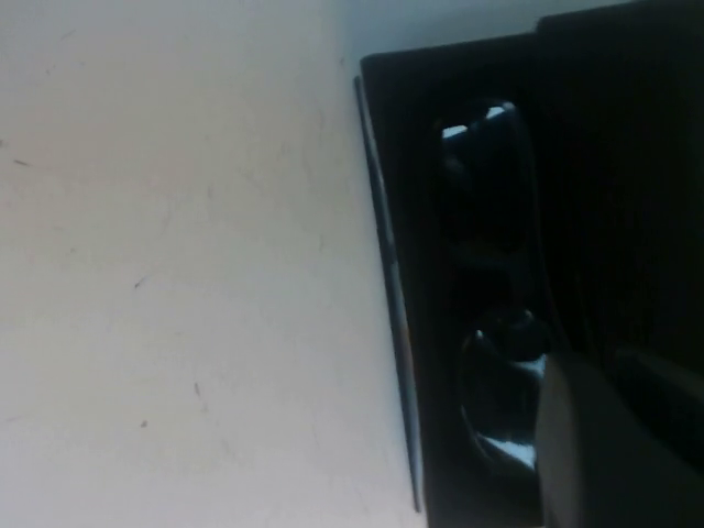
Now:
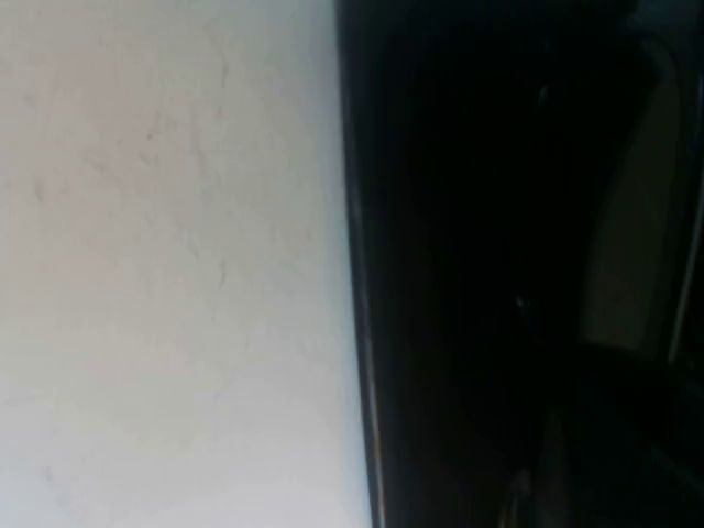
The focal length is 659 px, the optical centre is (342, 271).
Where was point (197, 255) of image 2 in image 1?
[311, 230]
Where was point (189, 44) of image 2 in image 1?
[316, 97]
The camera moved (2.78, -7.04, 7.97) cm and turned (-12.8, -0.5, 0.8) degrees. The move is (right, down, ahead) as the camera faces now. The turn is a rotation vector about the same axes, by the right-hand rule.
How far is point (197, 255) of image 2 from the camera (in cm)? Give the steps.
Match in image 1: (311, 230)
Lens distortion: small
With the camera's turn undone = (311, 230) rotated by (12.8, 0.5, -0.8) degrees = (314, 78)
Shift in y = 78 - 255 = -177 px
Pixels from centre = 78 - 271 = -193 px
Depth = (focal length * move down - pixels from centre * move ahead) / shift = (659 * (-7.04) - (-193) * 7.97) / (-177) = (-4639.36 - (-1538.21)) / (-177) = -3101.15 / (-177) = 17.5 cm
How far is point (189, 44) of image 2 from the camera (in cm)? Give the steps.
Match in image 1: (316, 97)
Lens distortion: small
With the camera's turn undone = (316, 97) rotated by (12.8, 0.5, -0.8) degrees = (316, -73)
Shift in x = 316 - 189 = 127 px
Pixels from centre = 316 - 342 = -26 px
Depth = (focal length * move right - pixels from centre * move ahead) / shift = (659 * 2.78 - (-26) * 7.97) / 127 = (1832.02 - (-207.22)) / 127 = 2039.24 / 127 = 16.1 cm
